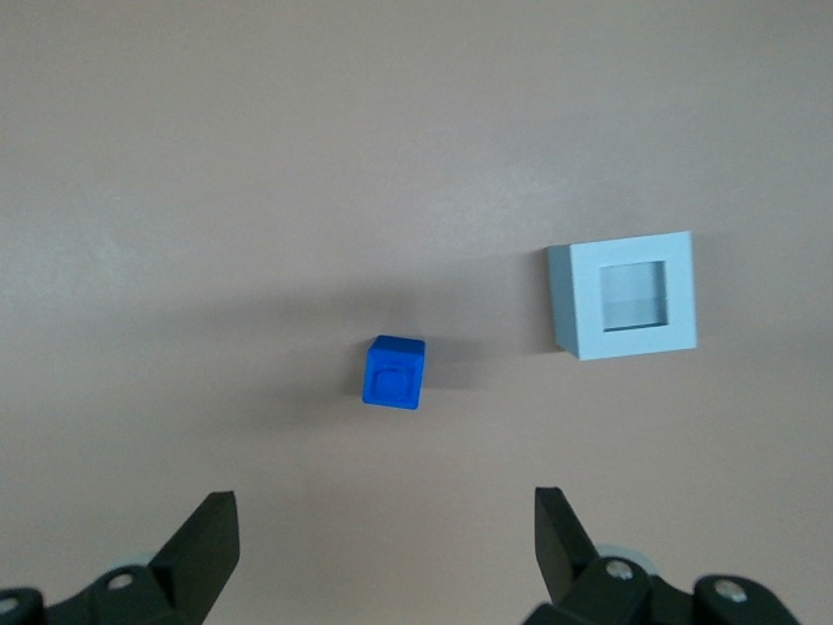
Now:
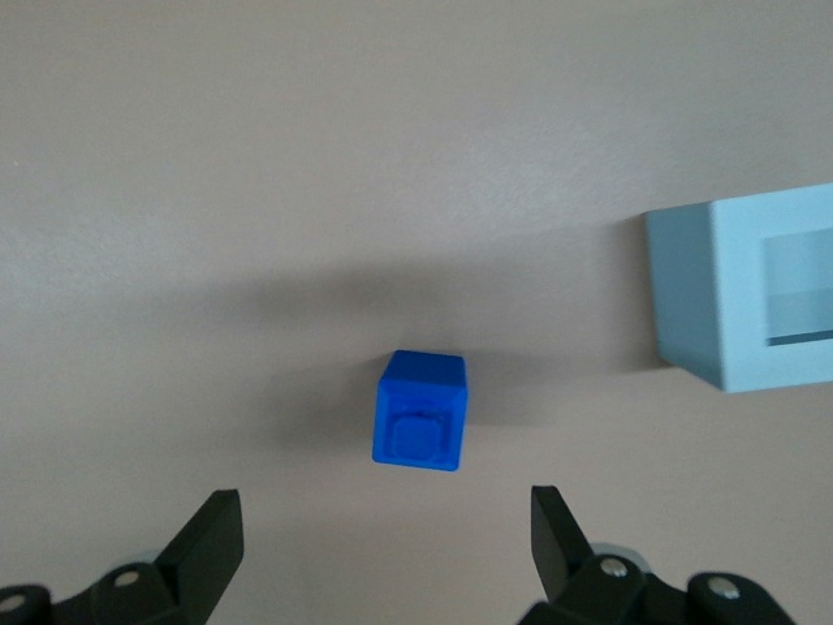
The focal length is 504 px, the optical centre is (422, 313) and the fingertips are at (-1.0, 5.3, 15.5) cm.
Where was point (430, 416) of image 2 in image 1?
[400, 371]
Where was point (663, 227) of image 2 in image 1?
[553, 257]
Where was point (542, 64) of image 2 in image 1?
[480, 148]
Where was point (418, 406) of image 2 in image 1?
[393, 366]
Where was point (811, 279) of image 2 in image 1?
[631, 293]
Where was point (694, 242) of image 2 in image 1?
[565, 268]
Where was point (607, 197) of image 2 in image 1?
[522, 236]
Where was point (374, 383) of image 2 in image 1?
[363, 356]
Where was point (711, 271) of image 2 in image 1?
[571, 286]
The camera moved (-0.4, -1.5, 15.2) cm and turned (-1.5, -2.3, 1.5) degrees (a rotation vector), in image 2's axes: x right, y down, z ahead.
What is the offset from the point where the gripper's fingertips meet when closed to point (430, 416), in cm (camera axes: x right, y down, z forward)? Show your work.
In image 1: (400, 371)
Lens distortion: small
Without the rotation = (400, 371) rotated by (1.5, 2.3, -1.5) degrees = (422, 358)
Parallax in y = 358 - 416 = -58 px
Pixels from centre = 358 - 313 = 45 px
Depth = (focal length * move down - pixels from centre * move ahead) / parallax = (504 * (-1.5) - 45 * 15.2) / (-58) = (-756 - 684) / (-58) = -1440 / (-58) = 24.8 cm
Right of the camera = (x - centre x) * depth / focal length = (430 - 422) * 24.8 / 504 = 0.4 cm
Down from the camera = (y - centre y) * depth / focal length = (416 - 313) * 24.8 / 504 = 5.1 cm
Offset = (right, down, depth) - fingertips = (0.4, 5.1, 24.8) - (-1.0, 5.3, 15.5) = (1.4, -0.2, 9.3) cm
Between the fingers? no
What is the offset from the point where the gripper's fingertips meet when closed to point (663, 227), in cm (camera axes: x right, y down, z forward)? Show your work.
In image 1: (553, 257)
Lens distortion: small
Without the rotation = (553, 257) rotated by (1.5, 2.3, -1.5) degrees = (574, 239)
Parallax in x = 574 - 663 = -89 px
Pixels from centre = 574 - 422 = 152 px
Depth = (focal length * move right - pixels from centre * move ahead) / parallax = (504 * (-0.4) - 152 * 15.2) / (-89) = (-201.6 - 2310.4) / (-89) = -2512 / (-89) = 28.2 cm
Right of the camera = (x - centre x) * depth / focal length = (663 - 422) * 28.2 / 504 = 13.5 cm
Down from the camera = (y - centre y) * depth / focal length = (227 - 313) * 28.2 / 504 = -4.8 cm
Offset = (right, down, depth) - fingertips = (13.5, -4.8, 28.2) - (-1.0, 5.3, 15.5) = (14.5, -10.1, 12.7) cm
Between the fingers? no
